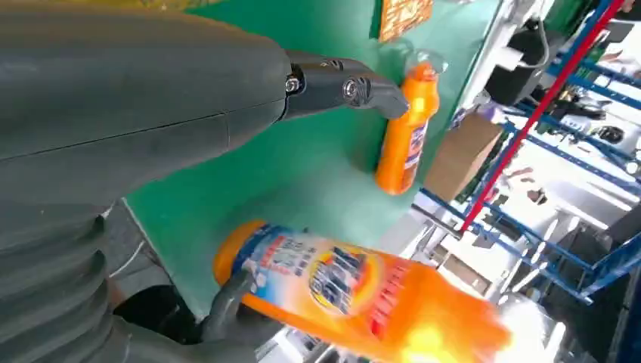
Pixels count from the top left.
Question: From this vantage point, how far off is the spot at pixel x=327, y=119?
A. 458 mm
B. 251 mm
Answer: A. 458 mm

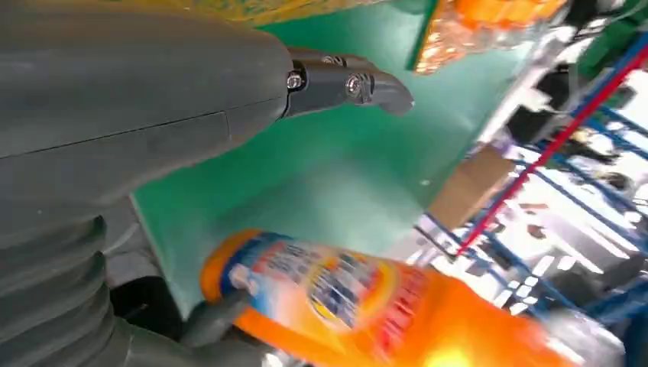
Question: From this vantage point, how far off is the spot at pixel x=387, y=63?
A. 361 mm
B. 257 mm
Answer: A. 361 mm

